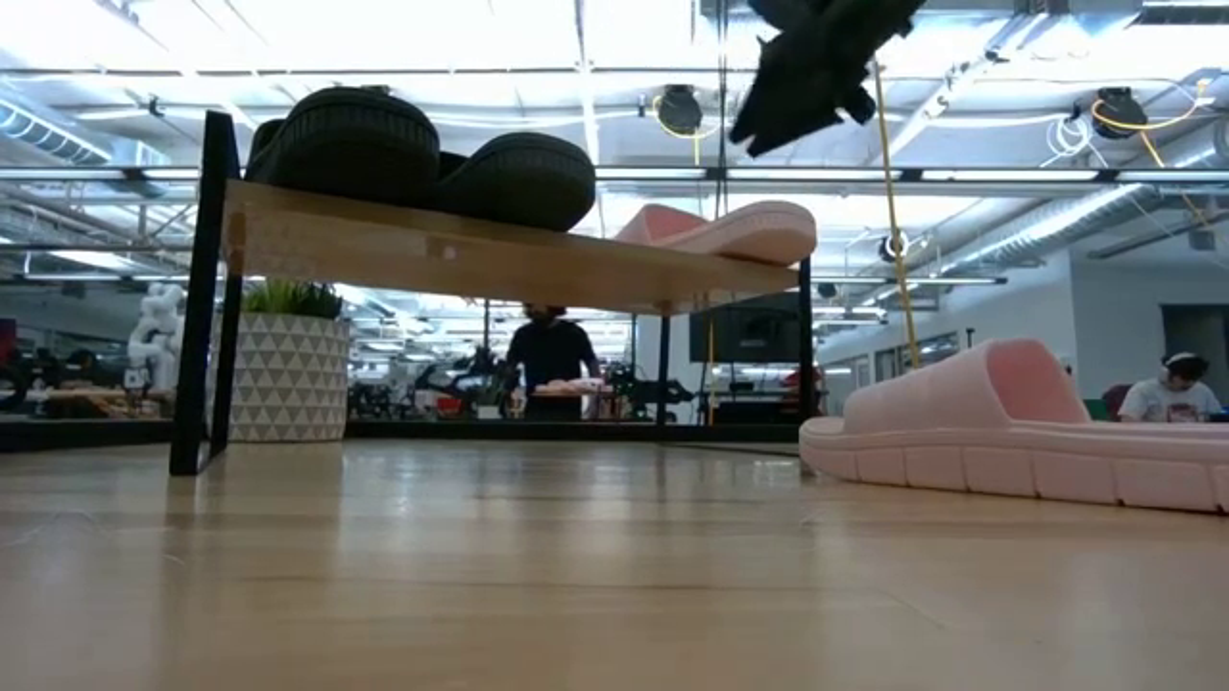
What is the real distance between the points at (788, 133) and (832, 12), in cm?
9.4
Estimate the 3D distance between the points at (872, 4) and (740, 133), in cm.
12.3
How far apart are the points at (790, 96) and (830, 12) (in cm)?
6.5
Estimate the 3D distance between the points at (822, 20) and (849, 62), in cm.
6.2
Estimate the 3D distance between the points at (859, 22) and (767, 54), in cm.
6.6
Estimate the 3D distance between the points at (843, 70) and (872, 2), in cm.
5.8
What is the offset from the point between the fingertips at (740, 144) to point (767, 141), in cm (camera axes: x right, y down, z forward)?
2.4, -0.5, 0.5
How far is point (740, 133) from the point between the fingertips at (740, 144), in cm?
2.5
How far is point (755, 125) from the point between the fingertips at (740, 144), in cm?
3.3
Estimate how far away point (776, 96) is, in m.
0.469
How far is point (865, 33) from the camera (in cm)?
45.1
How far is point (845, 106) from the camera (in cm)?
55.7
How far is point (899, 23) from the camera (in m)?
0.455
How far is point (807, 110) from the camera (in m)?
0.514
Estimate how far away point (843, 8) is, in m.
0.449
